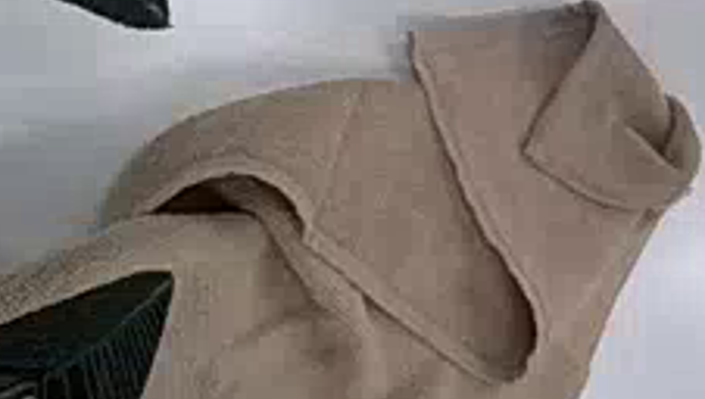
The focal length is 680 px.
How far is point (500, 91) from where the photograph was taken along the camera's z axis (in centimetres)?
40.9

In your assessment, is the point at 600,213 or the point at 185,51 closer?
the point at 185,51

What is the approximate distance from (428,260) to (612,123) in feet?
0.578

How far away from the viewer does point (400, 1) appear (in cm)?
37.5

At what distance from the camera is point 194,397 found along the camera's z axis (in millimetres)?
286

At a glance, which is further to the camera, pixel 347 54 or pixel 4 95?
pixel 347 54

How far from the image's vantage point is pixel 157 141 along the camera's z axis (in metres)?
0.292

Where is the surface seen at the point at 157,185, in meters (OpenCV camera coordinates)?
(-0.076, -0.006, 0.275)

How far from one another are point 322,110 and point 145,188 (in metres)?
0.092

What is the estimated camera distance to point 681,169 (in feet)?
1.527

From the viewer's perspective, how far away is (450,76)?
38.8 centimetres

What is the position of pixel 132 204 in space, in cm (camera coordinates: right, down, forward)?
(-8.7, 0.1, 28.0)

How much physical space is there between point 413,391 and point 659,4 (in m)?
0.385

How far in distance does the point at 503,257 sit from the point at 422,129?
90 mm

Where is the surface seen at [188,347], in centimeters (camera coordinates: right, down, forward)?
(-6.5, 5.9, 28.4)

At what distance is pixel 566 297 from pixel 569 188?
7.0 cm

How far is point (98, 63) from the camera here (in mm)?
284

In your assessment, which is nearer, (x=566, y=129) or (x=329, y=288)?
(x=329, y=288)

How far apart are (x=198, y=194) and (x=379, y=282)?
0.100m

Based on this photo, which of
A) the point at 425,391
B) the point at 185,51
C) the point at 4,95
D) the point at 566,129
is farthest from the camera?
the point at 566,129

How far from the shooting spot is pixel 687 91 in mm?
536

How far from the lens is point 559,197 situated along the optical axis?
0.426 m

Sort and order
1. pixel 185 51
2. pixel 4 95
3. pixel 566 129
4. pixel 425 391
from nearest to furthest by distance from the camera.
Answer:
pixel 4 95
pixel 185 51
pixel 425 391
pixel 566 129
